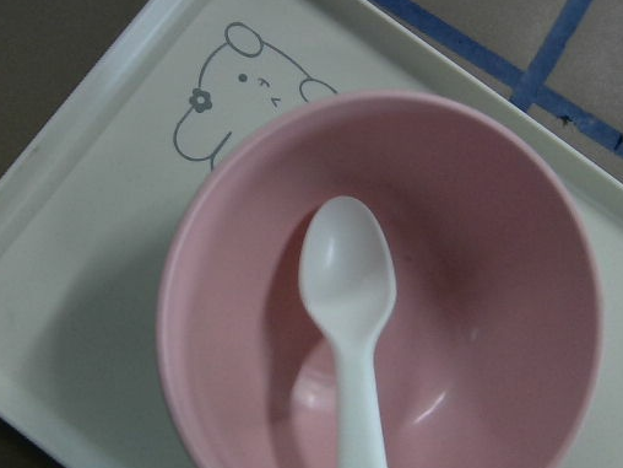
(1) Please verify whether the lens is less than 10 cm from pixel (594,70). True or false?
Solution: false
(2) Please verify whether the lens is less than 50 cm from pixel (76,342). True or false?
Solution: true
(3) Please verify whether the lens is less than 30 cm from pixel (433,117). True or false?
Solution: true
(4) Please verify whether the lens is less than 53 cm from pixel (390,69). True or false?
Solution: true
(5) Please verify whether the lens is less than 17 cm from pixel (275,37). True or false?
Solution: false
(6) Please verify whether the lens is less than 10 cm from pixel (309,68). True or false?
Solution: false
